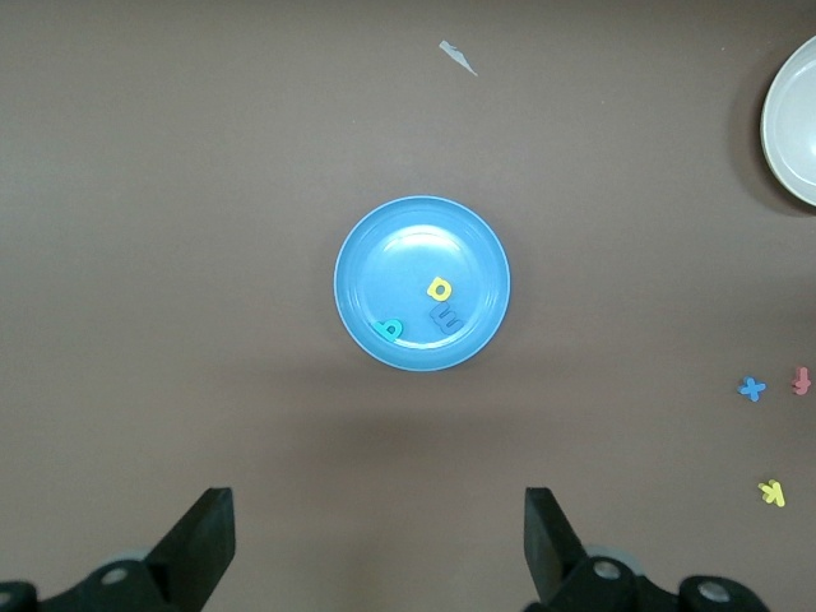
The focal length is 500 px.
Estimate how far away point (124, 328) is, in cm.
58.9
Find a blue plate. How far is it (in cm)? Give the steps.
Position in the image: (423, 270)
Endpoints: (334, 283), (509, 283)
Size in pixels = 509 - 334 = 175 px
Real size ≈ 19.6 cm
Distance from the camera = focal length × real size / size in pixels = 500 × 19.6 / 175 = 56.0 cm
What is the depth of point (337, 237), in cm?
57.4
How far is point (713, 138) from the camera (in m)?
0.56
